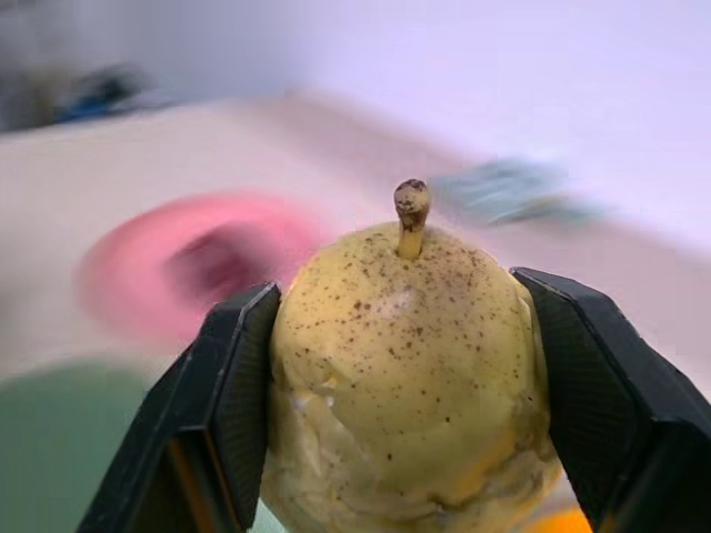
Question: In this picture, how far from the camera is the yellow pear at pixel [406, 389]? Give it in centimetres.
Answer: I'd estimate 6.6 cm.

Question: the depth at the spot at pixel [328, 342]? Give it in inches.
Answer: Maybe 2.8 in.

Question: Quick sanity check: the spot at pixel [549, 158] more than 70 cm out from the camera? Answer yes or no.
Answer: No.

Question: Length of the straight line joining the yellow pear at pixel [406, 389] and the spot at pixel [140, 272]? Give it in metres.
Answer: Around 0.347 m, point to point.

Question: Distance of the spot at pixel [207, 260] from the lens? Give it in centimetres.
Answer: The depth is 33.0 cm.

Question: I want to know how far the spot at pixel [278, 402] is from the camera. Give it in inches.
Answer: About 3.0 in from the camera.

